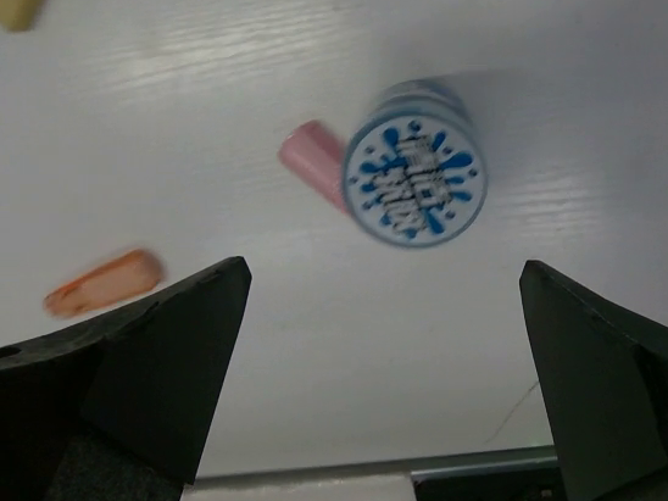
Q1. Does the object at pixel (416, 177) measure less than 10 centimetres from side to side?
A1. Yes.

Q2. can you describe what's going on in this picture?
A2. it's a slightly blurry view down onto a pale, whitish surface, with two dark gripper fingers coming in from the lower corners. a round container with a blue splash pattern and white lettering on its lid sits near the middle, touching or overlapping a pink cylinder. there's also an orange elongated object on the left and a bit of something yellowish at the top left.

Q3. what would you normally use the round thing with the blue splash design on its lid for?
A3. it looks like a small tub or jar, so it's normally for holding something inside with the lid on.

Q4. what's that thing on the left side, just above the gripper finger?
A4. it's an orange, elongated object with a rounded look, though it's too blurry to say exactly what it is.

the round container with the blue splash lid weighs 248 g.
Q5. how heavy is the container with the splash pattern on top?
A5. 248 g

